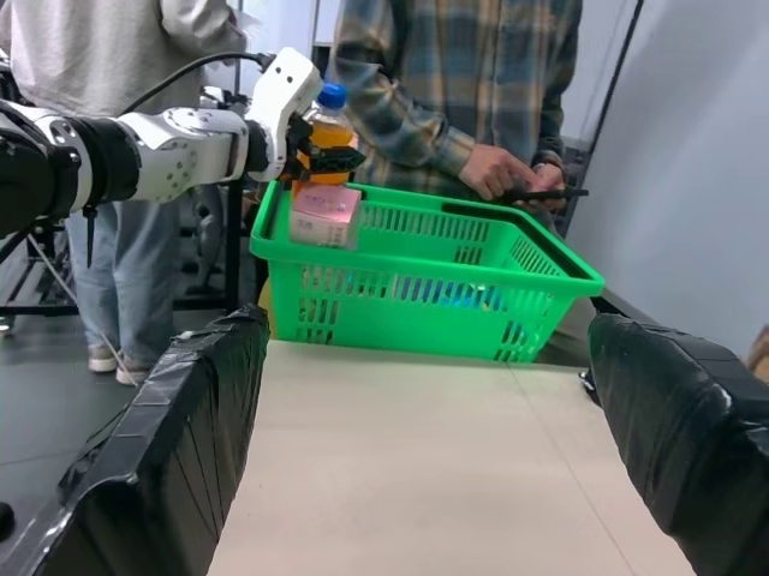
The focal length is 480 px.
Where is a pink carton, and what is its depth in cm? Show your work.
Pixel: (327, 214)
Edge pixels: (290, 209), (357, 217)
Apparent size = √((357 - 290)² + (217 - 209)²) = 67 px
Actual size ≈ 7.4 cm
Depth = focal length · actual size / apparent size = 480 · 7.4 / 67 = 53.0 cm
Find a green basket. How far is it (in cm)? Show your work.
Pixel: (421, 282)
Edge pixels: (263, 256), (602, 290)
Apparent size = √((602 - 263)² + (290 - 256)²) = 341 px
Actual size ≈ 38.9 cm
Depth = focal length · actual size / apparent size = 480 · 38.9 / 341 = 54.8 cm
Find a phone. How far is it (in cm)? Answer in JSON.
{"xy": [526, 197], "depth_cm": 84.5}
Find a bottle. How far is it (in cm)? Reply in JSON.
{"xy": [322, 131], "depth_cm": 48.2}
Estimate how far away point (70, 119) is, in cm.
29.7
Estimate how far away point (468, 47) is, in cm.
84.8
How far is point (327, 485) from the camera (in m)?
0.375
